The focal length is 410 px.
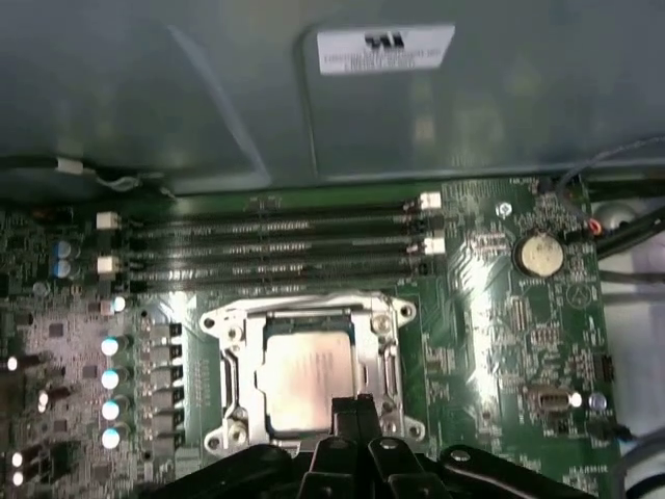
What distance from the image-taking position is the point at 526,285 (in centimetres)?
19.9

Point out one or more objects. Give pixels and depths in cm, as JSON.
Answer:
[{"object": "coin battery", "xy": [540, 253], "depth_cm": 19.5}, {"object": "cpu cover", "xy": [302, 310], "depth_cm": 19.4}]

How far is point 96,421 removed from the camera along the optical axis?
0.193m

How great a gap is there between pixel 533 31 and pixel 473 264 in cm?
12.4

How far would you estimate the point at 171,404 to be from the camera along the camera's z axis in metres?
0.187

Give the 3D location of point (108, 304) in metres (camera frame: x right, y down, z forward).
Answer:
(-0.107, 0.024, 0.197)

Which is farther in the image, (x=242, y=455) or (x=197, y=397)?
(x=197, y=397)

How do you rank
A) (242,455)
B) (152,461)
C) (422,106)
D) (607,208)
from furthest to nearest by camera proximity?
(607,208) > (152,461) > (422,106) > (242,455)

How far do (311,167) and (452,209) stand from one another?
74 mm

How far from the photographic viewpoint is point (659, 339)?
210 millimetres

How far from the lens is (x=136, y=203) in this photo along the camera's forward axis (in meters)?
0.202

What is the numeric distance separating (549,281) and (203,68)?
18.0cm

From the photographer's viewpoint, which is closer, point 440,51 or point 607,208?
point 440,51

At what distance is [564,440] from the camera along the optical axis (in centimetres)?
19.2

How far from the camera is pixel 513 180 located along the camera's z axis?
204 mm

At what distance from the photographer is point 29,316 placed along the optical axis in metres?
0.197

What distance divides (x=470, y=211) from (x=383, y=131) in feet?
0.263

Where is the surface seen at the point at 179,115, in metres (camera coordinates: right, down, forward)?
(-0.046, -0.042, 0.126)
